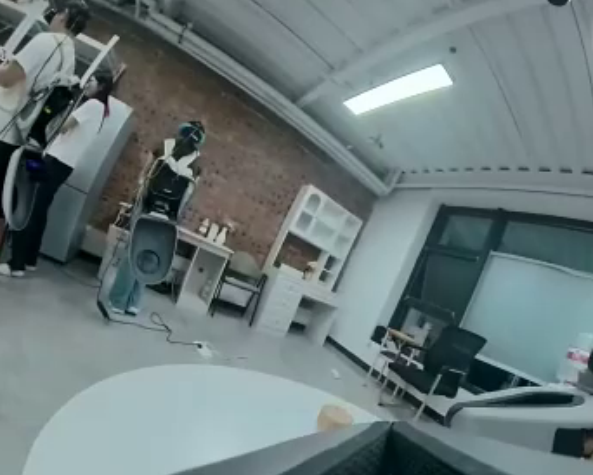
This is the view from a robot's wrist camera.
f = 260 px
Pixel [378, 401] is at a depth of 2.05 metres.
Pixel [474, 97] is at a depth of 1.99 metres.
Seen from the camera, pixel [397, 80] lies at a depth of 1.99 metres.
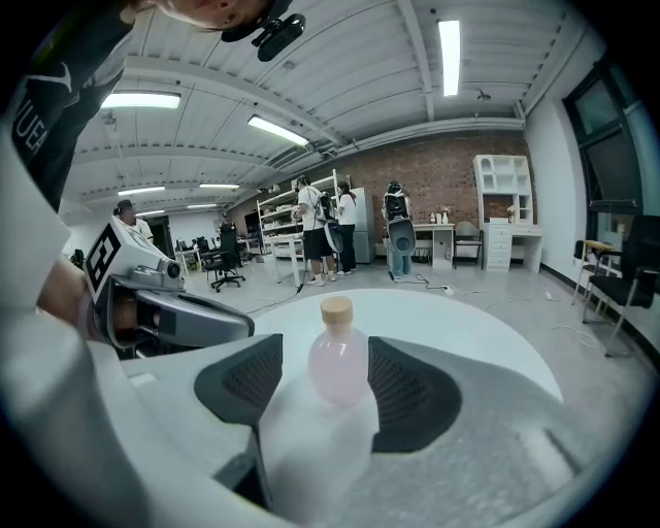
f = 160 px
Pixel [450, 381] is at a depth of 0.04 metres.
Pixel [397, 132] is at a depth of 2.30 metres.
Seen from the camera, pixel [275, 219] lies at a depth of 4.78 metres.
